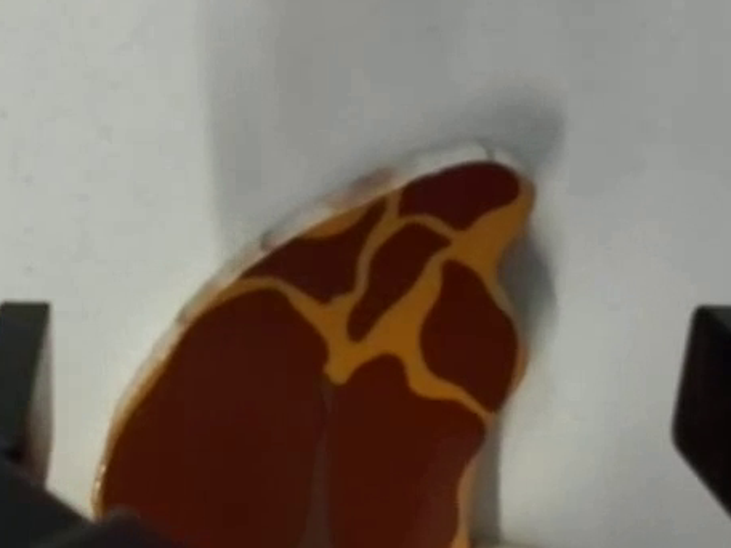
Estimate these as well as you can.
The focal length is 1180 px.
Query: Give me the depth of the point at column 290, row 479. Give it in cm. Roughly is fine.
Result: 19cm.
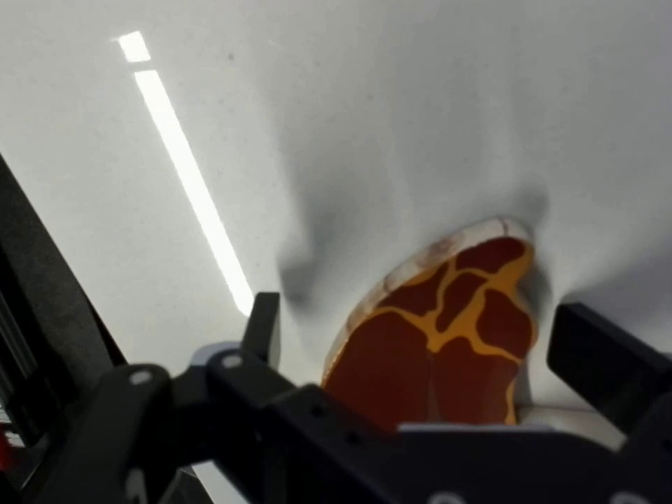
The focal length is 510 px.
Query: Give me the depth of the point at column 84, row 43. Give it in cm. Roughly is fine.
Result: 13cm.
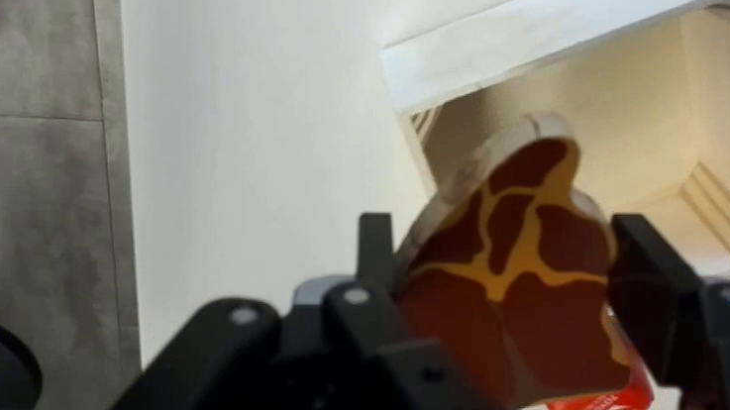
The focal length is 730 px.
Query: Give me the depth of the point at column 240, row 114. Give it in cm. Roughly is fine.
Result: 32cm.
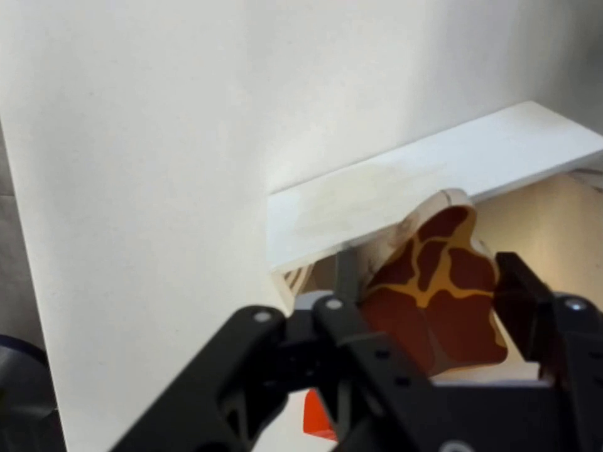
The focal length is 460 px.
Query: Give me the depth of the point at column 500, row 166. Give it in cm. Roughly is fine.
Result: 17cm.
